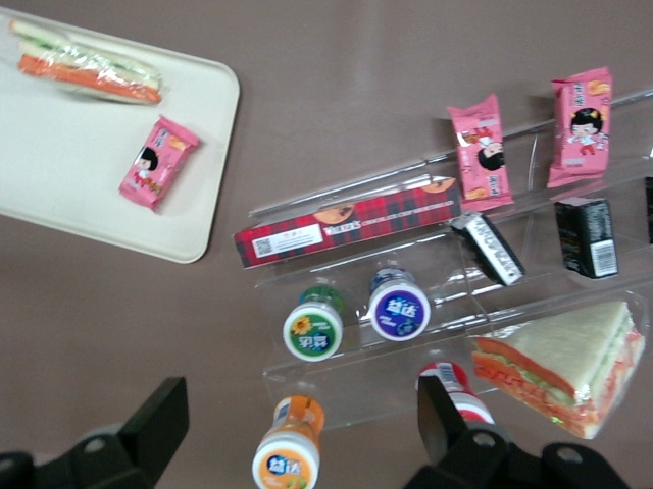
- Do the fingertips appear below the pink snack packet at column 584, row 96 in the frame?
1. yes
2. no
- 1. yes
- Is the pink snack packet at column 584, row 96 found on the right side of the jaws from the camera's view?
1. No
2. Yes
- 2. Yes
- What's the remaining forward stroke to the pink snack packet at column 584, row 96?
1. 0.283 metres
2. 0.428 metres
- 1. 0.283 metres
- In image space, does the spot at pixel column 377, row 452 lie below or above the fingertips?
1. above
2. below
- 2. below
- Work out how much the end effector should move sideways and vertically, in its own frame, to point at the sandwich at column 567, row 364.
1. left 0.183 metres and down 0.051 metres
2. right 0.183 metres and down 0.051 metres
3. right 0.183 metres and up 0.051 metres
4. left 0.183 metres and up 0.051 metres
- 2. right 0.183 metres and down 0.051 metres
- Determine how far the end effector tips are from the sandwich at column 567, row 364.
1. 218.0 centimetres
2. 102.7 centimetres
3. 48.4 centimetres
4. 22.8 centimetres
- 4. 22.8 centimetres
